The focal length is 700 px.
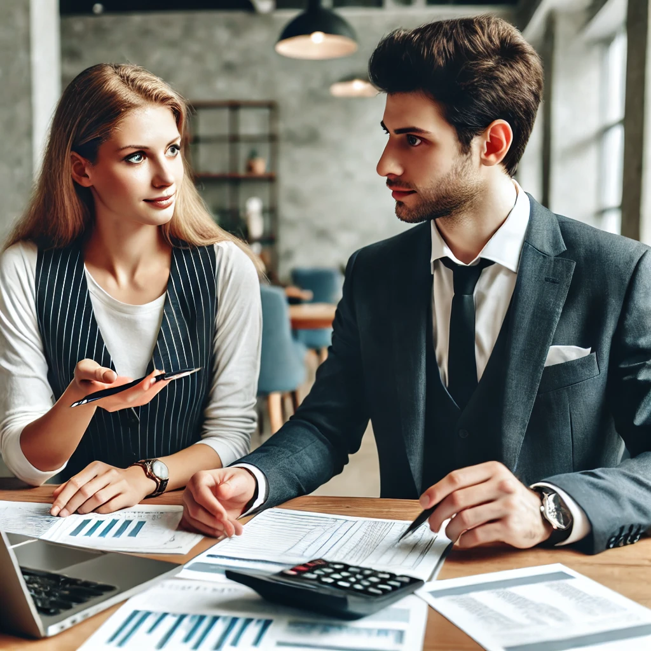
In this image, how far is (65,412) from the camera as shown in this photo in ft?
4.25

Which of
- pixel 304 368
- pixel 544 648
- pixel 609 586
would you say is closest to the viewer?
pixel 544 648

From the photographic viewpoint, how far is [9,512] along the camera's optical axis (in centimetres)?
110

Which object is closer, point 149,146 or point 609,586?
point 609,586

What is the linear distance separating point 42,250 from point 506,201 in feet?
3.47

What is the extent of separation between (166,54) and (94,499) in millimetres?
7959

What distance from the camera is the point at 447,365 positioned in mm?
1363

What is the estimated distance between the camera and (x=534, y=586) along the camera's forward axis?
812 mm

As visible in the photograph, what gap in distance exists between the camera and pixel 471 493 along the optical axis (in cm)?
91

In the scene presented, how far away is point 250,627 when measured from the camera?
71 centimetres

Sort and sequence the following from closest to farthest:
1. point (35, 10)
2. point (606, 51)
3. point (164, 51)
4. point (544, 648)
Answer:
point (544, 648) → point (35, 10) → point (606, 51) → point (164, 51)

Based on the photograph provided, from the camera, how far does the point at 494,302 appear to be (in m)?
1.37

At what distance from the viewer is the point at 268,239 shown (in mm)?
8320

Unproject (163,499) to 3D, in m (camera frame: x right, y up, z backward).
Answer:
(-0.27, -0.29, -1.17)

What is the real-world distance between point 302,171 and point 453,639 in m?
7.86

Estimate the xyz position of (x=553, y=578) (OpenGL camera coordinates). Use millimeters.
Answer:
(273, -303, -836)

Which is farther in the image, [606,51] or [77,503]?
[606,51]

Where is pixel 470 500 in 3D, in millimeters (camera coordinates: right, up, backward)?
(189, -227, -906)

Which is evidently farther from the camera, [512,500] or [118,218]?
[118,218]

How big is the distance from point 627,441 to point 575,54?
6.25 metres

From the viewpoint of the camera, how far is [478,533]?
2.94 ft

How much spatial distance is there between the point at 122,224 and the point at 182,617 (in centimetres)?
114

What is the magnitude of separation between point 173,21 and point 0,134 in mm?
5023
